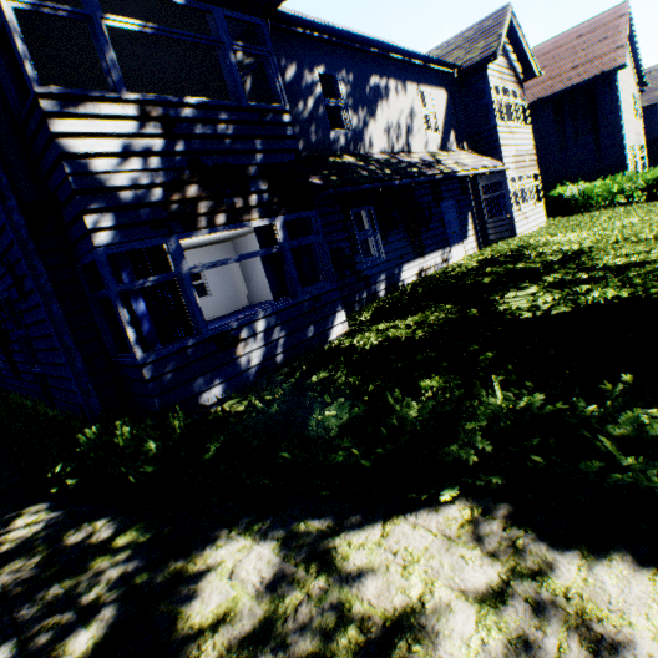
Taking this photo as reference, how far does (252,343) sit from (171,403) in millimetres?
1597

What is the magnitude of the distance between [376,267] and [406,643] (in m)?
9.44

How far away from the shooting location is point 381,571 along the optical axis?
293cm

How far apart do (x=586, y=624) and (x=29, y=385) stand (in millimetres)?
10659

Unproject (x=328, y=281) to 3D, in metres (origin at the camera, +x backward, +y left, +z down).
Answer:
(-8.27, 0.00, -1.01)

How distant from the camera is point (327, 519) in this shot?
3.64 meters

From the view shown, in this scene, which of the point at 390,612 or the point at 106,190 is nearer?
the point at 390,612

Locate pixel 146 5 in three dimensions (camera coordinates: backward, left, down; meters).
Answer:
(-12.71, 5.84, -10.39)

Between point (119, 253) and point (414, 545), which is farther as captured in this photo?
point (119, 253)

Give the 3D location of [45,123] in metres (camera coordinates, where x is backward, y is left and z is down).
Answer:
(-4.95, 3.48, -2.53)

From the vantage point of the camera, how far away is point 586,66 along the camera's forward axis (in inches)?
898

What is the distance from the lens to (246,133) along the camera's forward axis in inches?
270

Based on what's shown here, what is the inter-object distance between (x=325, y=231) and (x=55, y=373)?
6.20 m

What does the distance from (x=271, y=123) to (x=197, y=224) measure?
2600mm

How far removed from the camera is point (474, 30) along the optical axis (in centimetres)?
1568

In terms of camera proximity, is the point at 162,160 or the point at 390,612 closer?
the point at 390,612

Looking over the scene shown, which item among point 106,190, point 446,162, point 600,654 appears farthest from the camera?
point 446,162

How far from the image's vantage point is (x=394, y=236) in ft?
38.6

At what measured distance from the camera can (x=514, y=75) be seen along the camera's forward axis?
1651 cm

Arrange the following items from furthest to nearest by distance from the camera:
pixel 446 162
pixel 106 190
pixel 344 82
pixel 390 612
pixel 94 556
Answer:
pixel 446 162
pixel 344 82
pixel 106 190
pixel 94 556
pixel 390 612

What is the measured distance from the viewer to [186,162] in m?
6.09

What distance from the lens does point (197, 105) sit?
20.5 ft

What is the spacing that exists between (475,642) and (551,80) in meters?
31.0
